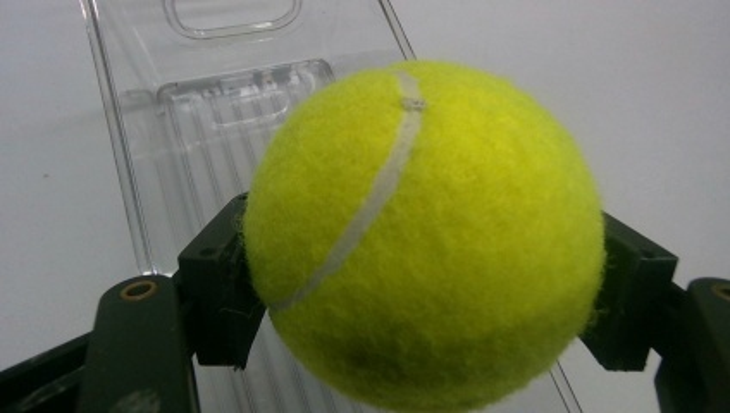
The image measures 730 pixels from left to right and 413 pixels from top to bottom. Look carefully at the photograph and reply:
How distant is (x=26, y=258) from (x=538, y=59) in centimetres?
30.4

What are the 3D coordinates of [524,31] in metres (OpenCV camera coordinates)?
(0.110, -0.122, 0.258)

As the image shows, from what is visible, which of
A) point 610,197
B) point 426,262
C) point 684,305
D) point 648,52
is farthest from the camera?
point 648,52

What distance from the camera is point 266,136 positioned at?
0.195 metres

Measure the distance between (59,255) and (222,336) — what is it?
137 millimetres

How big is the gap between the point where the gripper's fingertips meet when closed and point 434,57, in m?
0.160

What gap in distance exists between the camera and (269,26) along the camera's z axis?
0.182 m

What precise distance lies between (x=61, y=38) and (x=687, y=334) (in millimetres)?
269

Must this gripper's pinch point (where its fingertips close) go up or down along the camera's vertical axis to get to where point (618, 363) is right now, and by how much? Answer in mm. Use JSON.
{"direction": "down", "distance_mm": 30}

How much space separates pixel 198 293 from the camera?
0.072m

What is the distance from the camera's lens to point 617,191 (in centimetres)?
23.0

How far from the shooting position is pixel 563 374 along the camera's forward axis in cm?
18.6

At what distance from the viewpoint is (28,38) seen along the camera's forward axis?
188 millimetres

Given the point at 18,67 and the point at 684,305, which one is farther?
the point at 18,67

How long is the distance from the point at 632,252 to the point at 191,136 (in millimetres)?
185

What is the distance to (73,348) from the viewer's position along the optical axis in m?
0.062

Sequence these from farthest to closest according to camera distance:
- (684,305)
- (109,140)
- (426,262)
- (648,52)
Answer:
(648,52)
(109,140)
(684,305)
(426,262)

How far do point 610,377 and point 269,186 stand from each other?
0.218m

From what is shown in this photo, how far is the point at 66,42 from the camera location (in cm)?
19.0

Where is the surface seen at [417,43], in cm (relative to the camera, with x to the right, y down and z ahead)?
(3.3, -10.3, 23.6)

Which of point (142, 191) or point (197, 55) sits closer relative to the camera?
point (142, 191)

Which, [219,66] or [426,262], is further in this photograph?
[219,66]

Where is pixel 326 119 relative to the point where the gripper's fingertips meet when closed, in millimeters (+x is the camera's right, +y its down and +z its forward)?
(-15, -13, -64)

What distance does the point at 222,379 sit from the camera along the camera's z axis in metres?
0.158

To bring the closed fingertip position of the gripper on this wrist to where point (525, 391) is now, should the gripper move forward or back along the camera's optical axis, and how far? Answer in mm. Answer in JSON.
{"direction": "forward", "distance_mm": 68}

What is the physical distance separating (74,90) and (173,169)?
6.5cm

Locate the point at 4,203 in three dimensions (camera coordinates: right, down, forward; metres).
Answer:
(-0.159, -0.001, 0.164)
